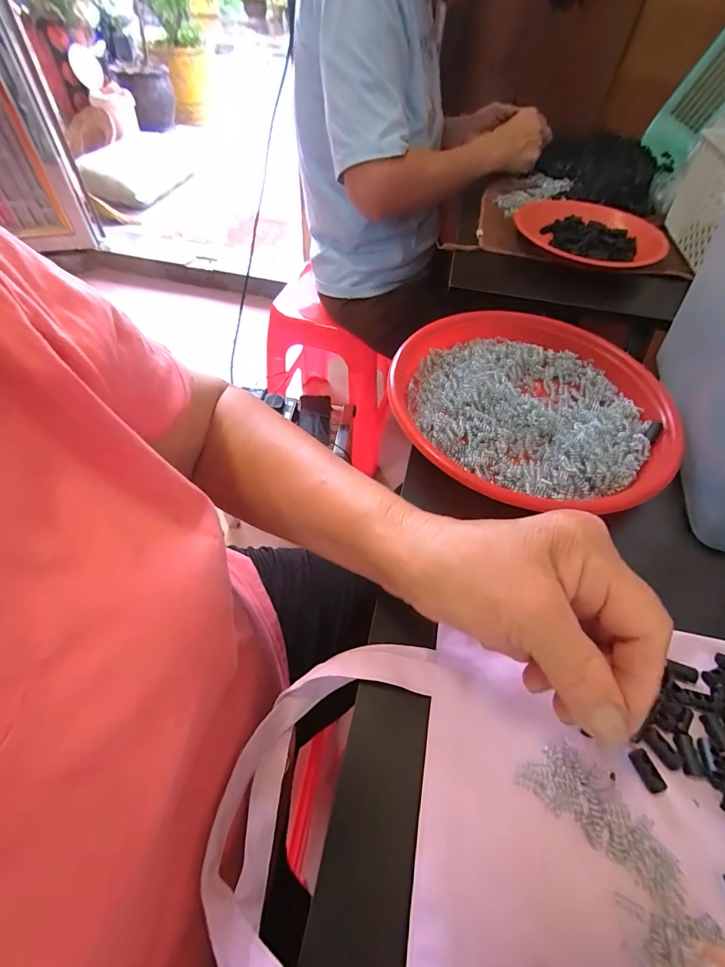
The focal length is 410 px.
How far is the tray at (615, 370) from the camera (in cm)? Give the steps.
Opposite edges: (390, 362), (682, 458)
Real span ≈ 27.1 cm
Span in the image = √((682 - 390)² + (458 - 362)²) = 307 px
Depth = focal length × real span / span in the image = 410 × 27.1 / 307 = 36.2 cm
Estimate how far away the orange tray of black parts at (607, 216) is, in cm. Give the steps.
Opposite edges: (512, 217), (669, 249)
Real span ≈ 22.3 cm
Span in the image = √((669 - 512)² + (249 - 217)²) = 160 px
Depth = focal length × real span / span in the image = 410 × 22.3 / 160 = 57.1 cm
